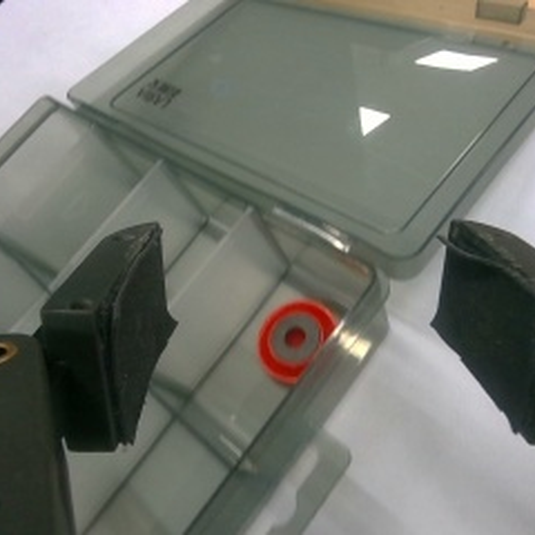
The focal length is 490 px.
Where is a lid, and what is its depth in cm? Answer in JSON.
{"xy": [351, 114], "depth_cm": 21.7}
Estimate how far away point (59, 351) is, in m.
0.07
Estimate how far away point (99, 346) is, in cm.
7.1
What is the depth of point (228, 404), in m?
0.17
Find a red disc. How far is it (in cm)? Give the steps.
Location: (299, 324)
Edges: (267, 370), (315, 303)
Size in pixels = √((315 - 267)² + (370 - 303)²) = 82 px
Actual size ≈ 2.9 cm
Depth = focal length × actual size / size in pixels = 490 × 2.9 / 82 = 17.3 cm
